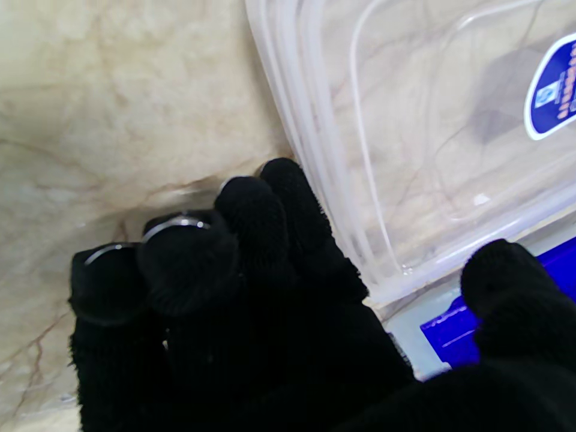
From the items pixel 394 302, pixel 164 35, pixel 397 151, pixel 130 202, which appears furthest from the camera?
pixel 394 302

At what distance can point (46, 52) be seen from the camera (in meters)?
0.072

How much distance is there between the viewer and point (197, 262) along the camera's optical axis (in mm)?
76

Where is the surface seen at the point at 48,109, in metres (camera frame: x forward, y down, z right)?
(0.079, -0.026, -0.058)

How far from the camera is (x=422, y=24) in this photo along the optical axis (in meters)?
0.098

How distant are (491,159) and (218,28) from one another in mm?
124

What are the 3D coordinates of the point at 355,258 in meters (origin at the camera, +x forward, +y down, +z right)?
(0.152, 0.020, 0.031)

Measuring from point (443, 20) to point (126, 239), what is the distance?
0.122 metres

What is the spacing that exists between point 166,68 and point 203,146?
0.023 m

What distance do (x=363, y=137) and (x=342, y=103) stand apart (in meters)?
0.016

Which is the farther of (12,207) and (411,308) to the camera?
(411,308)

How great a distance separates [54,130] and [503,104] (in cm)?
15.0

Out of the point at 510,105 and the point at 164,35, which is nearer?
the point at 164,35

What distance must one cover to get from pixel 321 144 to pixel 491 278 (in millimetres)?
65

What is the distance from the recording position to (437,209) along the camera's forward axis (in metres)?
0.151

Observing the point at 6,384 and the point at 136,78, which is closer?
the point at 136,78

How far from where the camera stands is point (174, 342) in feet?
0.255

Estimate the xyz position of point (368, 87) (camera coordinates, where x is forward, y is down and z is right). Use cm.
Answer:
(10.4, -4.1, 2.6)

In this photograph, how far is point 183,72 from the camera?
0.084 metres

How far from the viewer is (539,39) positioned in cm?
11.4

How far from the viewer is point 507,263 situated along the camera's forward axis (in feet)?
0.307

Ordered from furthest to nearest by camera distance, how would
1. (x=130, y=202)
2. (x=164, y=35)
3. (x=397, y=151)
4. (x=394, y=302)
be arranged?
(x=394, y=302) → (x=397, y=151) → (x=130, y=202) → (x=164, y=35)

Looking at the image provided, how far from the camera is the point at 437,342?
0.167 m
